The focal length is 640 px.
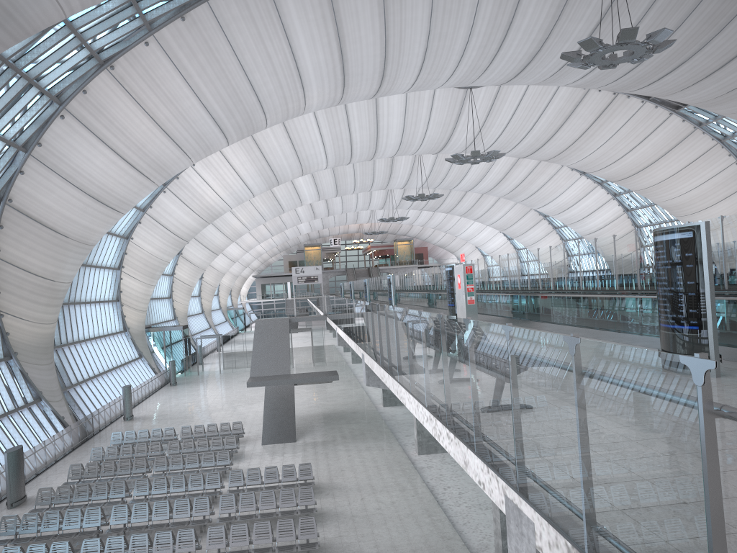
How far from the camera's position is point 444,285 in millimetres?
33201

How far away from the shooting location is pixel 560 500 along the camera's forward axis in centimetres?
335

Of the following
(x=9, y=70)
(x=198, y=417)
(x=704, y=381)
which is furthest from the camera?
(x=198, y=417)

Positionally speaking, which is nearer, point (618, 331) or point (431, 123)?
point (618, 331)

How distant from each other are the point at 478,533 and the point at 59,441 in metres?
19.1

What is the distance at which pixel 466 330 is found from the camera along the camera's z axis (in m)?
5.04

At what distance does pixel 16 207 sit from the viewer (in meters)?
25.8

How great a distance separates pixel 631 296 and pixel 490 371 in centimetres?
813

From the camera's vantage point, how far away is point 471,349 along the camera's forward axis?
4.93 meters

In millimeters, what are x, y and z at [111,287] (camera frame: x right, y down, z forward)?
(-17633, 767, 43863)

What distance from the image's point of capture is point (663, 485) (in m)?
2.36

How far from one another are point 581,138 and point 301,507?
3892 centimetres

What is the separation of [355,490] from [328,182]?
47.4 meters

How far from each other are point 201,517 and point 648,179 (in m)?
45.4

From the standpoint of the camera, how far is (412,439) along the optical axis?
1038 inches

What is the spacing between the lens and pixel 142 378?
44.9 meters

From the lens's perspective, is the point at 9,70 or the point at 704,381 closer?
the point at 704,381

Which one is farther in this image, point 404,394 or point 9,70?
point 9,70

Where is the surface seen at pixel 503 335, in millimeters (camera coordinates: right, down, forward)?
(870, 383, 4115)

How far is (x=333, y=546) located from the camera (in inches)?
620

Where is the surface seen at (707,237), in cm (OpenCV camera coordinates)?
(407, -47, 767)

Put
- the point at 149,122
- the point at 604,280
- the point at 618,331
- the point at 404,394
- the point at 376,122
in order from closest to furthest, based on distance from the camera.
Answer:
the point at 404,394 < the point at 618,331 < the point at 604,280 < the point at 149,122 < the point at 376,122

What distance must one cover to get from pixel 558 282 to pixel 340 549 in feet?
31.1
